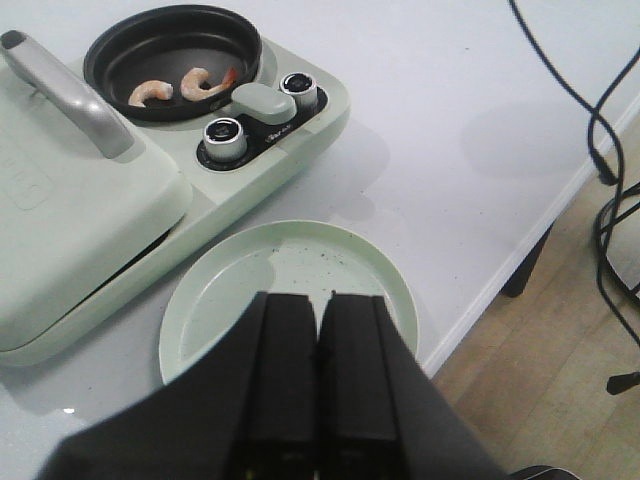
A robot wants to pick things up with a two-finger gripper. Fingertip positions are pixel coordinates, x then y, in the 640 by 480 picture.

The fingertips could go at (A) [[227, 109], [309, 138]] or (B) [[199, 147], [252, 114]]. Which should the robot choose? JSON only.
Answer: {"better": "A", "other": "finger_hits_object"}

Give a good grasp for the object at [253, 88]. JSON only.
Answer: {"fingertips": [[225, 140], [303, 107]]}

